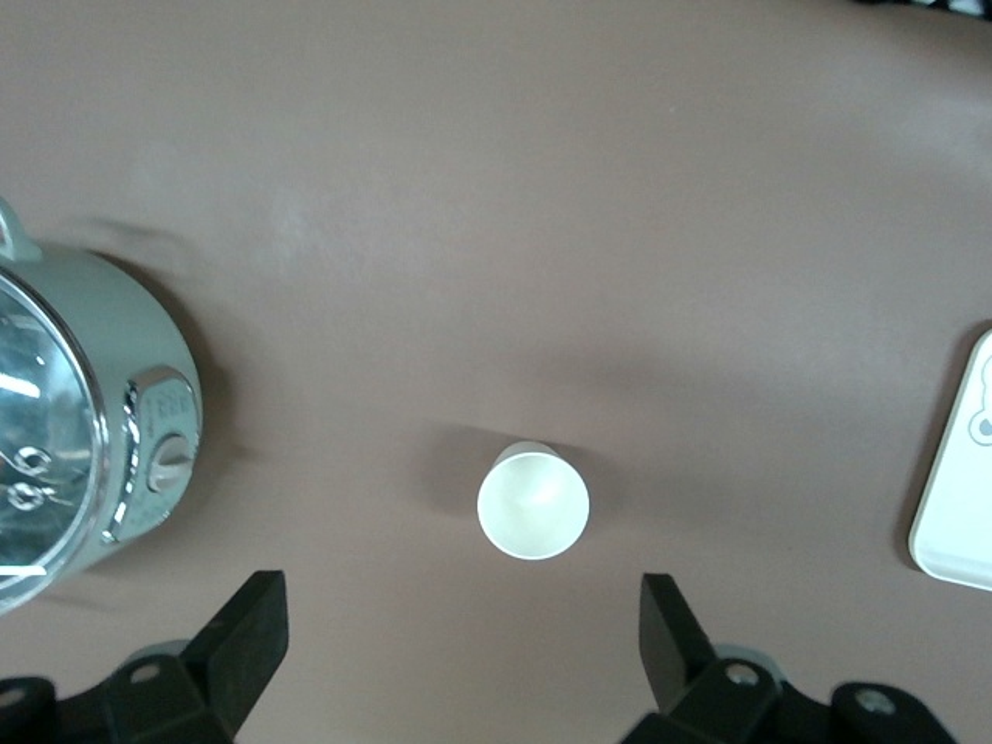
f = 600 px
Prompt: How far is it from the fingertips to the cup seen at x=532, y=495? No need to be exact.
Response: About 27 cm.

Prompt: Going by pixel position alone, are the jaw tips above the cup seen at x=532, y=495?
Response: No.

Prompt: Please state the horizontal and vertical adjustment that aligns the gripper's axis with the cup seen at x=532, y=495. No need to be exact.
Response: Right 3 cm, down 4 cm.

